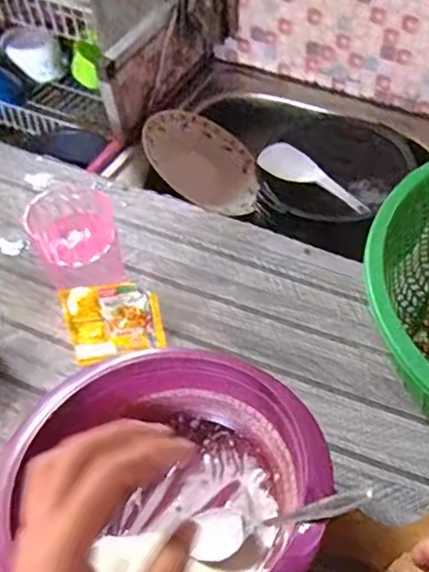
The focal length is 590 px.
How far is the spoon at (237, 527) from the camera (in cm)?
42.1
